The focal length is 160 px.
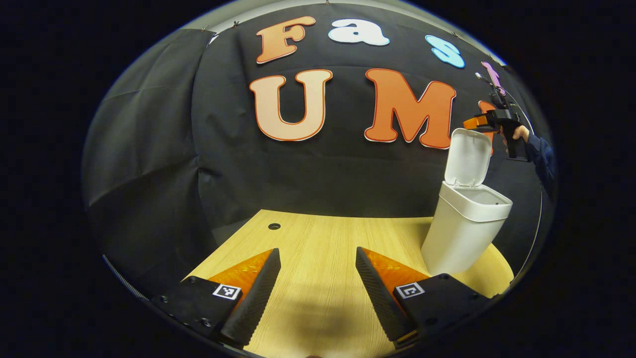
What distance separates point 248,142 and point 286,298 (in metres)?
0.590

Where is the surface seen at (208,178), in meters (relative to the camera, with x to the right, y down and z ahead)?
(-0.403, -0.018, 0.486)

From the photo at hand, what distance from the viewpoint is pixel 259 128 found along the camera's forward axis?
52.3cm

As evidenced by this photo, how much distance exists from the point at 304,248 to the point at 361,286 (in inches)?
9.36

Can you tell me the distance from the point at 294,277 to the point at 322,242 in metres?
0.185

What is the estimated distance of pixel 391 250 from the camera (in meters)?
0.465

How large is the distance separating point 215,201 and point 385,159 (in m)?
0.661

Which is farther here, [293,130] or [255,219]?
[255,219]

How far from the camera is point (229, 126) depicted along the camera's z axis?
48.2 cm

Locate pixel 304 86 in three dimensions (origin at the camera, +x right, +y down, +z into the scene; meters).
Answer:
(-0.042, -0.352, 0.428)

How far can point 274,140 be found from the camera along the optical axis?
0.540m

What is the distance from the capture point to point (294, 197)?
651 mm

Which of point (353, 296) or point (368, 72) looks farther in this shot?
point (368, 72)

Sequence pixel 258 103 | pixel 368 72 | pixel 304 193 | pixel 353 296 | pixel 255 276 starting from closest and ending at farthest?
pixel 255 276 → pixel 353 296 → pixel 368 72 → pixel 258 103 → pixel 304 193

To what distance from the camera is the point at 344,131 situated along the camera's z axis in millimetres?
492

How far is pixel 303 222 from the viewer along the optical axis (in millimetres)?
637

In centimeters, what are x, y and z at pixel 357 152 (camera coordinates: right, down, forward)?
(13.3, -11.6, 51.9)

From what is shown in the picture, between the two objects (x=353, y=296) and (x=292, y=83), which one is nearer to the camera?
(x=353, y=296)

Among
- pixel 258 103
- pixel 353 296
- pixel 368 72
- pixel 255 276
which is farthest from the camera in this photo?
pixel 258 103

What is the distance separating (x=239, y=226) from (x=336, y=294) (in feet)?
1.698

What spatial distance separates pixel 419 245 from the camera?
0.470m

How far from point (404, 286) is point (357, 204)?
56.9 centimetres

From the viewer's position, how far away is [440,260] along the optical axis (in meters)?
0.285
